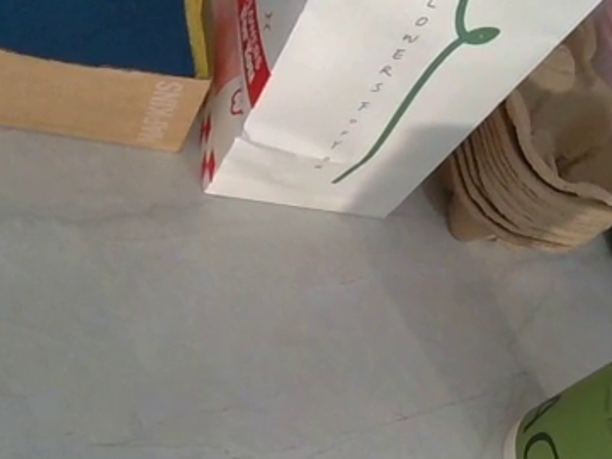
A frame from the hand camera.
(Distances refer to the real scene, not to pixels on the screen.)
Q1. Determine the distance from pixel <504, 386> to pixel <318, 184>.
A1. 16.1 cm

Q2. Depth to pixel <504, 386>, please.
A2. 38.0 cm

Q3. From where this photo was taken, how far away is pixel <600, 434>?
A3. 28.0 cm

